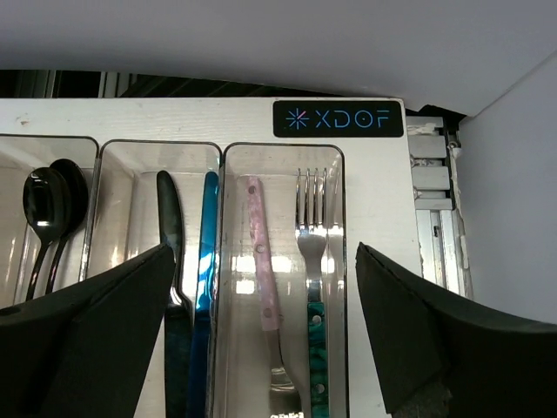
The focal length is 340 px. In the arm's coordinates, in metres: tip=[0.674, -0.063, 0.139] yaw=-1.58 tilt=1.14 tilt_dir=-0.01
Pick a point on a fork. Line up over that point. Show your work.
Fork: pixel (310, 230)
Spot straight below the gripper: (268, 273)
Gap right in the picture: about 0.033 m
Gap up in the picture: about 0.034 m
Picture right, in the arm's axes = (cos(yaw), sin(yaw)) = (cos(-1.58), sin(-1.58)) = (-0.009, -1.000)
Picture up, in the arm's axes = (-sin(yaw), cos(yaw)) = (1.000, -0.009)
Move = gap right * picture right + gap up * picture up = 0.033 * (-0.009, -1.000) + 0.034 * (1.000, -0.009) = (0.034, -0.033) m
New position = tip + move = (0.674, -0.063) + (0.034, -0.033) = (0.708, -0.096) m
Length of the move = sqrt(0.034^2 + (-0.033)^2) = 0.047 m
Already lined up (within 0.02 m)? 0.047 >= 0.02, so no
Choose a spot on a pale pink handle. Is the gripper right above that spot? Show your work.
Pale pink handle: pixel (256, 208)
Spot straight below the gripper: (268, 273)
Gap right in the picture: about -0.009 m
Gap up in the picture: about 0.051 m
Picture right, in the arm's axes = (cos(yaw), sin(yaw)) = (cos(-1.58), sin(-1.58)) = (-0.009, -1.000)
Picture up, in the arm's axes = (-sin(yaw), cos(yaw)) = (1.000, -0.009)
Move = gap right * picture right + gap up * picture up = -0.009 * (-0.009, -1.000) + 0.051 * (1.000, -0.009) = (0.051, 0.009) m
New position = tip + move = (0.674, -0.063) + (0.051, 0.009) = (0.725, -0.054) m
Length of the move = sqrt(0.051^2 + 0.009^2) = 0.052 m
Lined up (within 0.02 m)? 0.052 >= 0.02, so no
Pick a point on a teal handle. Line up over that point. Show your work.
Teal handle: pixel (316, 308)
Spot straight below the gripper: (268, 273)
Gap right in the picture: about 0.036 m
Gap up in the picture: about -0.026 m
Picture right, in the arm's axes = (cos(yaw), sin(yaw)) = (cos(-1.58), sin(-1.58)) = (-0.009, -1.000)
Picture up, in the arm's axes = (-sin(yaw), cos(yaw)) = (1.000, -0.009)
Move = gap right * picture right + gap up * picture up = 0.036 * (-0.009, -1.000) + (-0.026) * (1.000, -0.009) = (-0.026, -0.036) m
New position = tip + move = (0.674, -0.063) + (-0.026, -0.036) = (0.648, -0.099) m
Length of the move = sqrt((-0.026)^2 + (-0.036)^2) = 0.044 m
Already lined up (within 0.02 m)? 0.044 >= 0.02, so no
